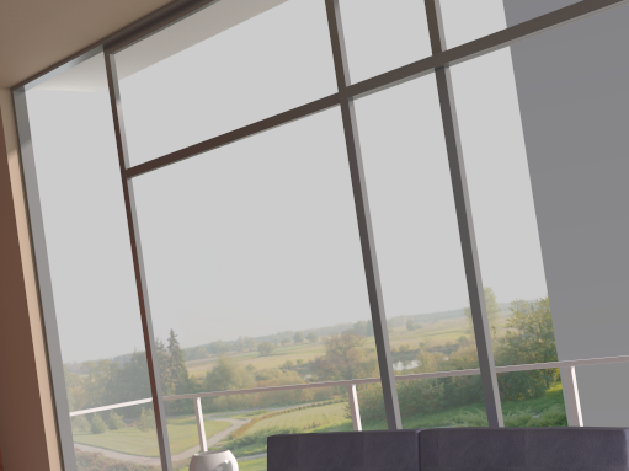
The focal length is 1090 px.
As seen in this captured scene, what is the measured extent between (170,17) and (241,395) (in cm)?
1831

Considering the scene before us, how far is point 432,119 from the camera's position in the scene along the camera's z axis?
80.4 feet

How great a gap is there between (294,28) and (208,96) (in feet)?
7.93

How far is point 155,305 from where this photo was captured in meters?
23.4

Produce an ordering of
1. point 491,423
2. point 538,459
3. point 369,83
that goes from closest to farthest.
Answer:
1. point 538,459
2. point 491,423
3. point 369,83

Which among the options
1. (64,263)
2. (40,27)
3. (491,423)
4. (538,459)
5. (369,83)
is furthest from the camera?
(64,263)

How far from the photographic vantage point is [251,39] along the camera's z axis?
24241 mm

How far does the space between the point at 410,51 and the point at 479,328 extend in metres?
20.6

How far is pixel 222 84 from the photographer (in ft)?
79.0

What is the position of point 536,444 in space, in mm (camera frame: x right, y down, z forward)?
(753, 716, 3782)

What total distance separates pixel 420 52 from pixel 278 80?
125 inches

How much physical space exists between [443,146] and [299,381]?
6.04m

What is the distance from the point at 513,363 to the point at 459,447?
67.7 feet

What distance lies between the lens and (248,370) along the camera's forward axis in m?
23.5

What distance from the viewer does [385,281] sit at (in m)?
24.0

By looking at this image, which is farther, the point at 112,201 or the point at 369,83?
the point at 112,201

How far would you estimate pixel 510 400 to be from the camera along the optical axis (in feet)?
79.0

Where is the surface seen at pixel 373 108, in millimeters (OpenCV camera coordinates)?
(1271, -2763, 24389)

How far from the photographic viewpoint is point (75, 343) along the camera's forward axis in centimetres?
2316

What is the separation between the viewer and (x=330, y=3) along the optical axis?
4917 mm

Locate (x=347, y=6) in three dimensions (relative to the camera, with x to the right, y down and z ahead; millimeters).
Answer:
(702, -5014, 24545)

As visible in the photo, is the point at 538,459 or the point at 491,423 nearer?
the point at 538,459
